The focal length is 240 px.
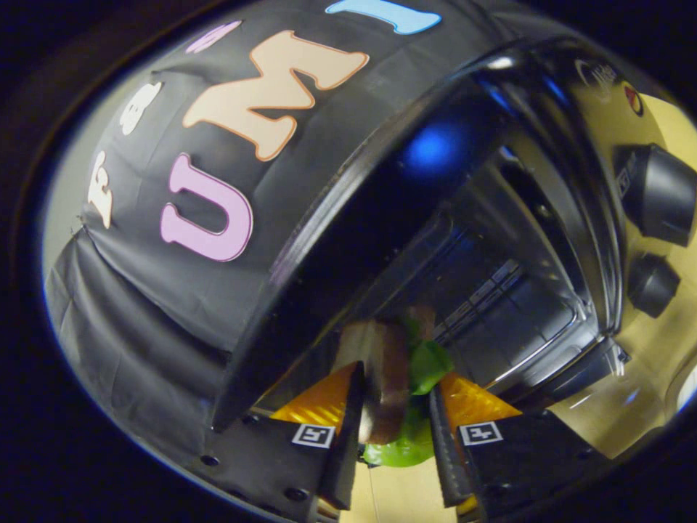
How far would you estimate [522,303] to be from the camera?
0.446 ft

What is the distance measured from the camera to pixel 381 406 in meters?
0.091

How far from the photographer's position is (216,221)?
0.561 m

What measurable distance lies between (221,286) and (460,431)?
2.418ft

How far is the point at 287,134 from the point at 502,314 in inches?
21.14

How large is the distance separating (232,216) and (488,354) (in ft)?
2.023

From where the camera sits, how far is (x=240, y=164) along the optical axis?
1.575 feet

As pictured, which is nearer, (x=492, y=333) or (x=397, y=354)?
(x=397, y=354)

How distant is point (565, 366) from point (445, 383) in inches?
3.23

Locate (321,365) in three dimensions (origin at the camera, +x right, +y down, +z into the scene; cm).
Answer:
(-3.7, 13.8, 25.7)

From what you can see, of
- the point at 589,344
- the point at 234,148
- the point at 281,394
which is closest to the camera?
the point at 589,344

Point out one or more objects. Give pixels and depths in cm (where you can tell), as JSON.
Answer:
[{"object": "sandwich", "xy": [391, 378], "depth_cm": 9.9}, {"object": "toaster oven", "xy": [362, 218]}, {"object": "black booth cloth", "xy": [166, 291]}]

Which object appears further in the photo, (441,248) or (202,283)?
(202,283)

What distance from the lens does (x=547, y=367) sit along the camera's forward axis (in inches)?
3.70

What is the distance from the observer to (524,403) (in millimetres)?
93

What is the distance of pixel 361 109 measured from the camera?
1.350 feet

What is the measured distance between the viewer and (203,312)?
670 millimetres

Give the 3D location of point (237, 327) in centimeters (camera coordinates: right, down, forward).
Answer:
(-37.8, 23.7, 69.9)
